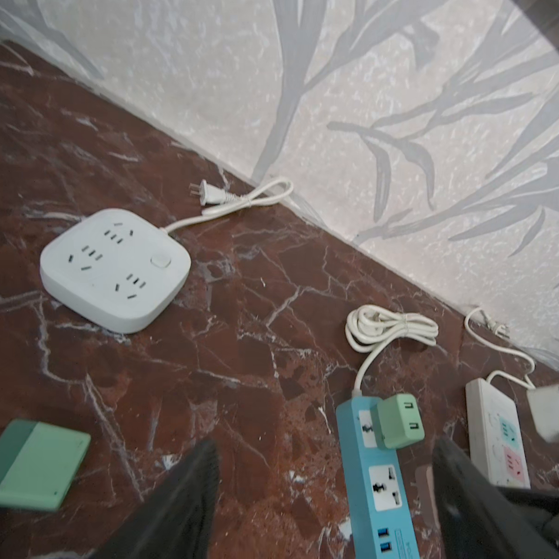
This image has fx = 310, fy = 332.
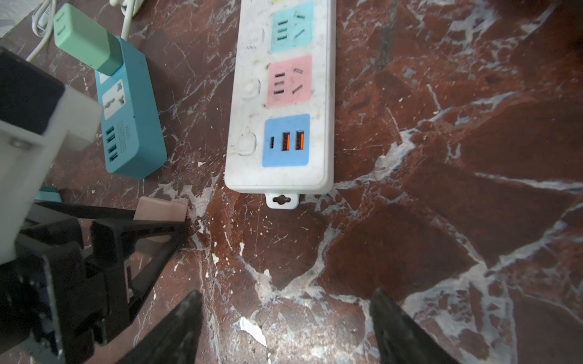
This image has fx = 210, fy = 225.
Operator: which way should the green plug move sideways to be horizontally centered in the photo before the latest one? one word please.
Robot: left
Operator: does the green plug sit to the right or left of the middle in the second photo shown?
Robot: left
